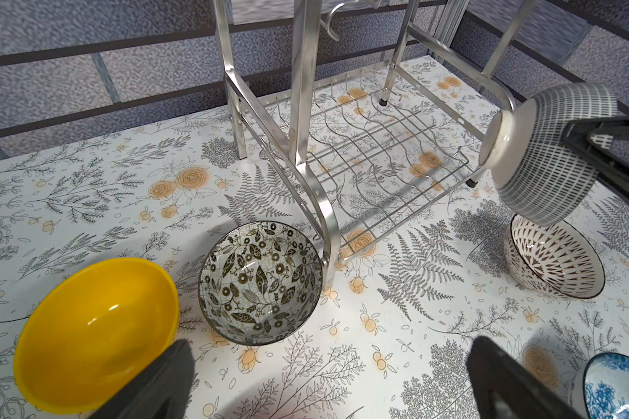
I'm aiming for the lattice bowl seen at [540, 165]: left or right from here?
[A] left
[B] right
B
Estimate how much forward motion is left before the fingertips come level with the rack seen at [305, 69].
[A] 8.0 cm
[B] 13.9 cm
B
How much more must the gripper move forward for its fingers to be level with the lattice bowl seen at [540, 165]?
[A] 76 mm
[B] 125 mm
B
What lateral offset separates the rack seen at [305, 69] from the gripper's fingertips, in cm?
1.5 cm left
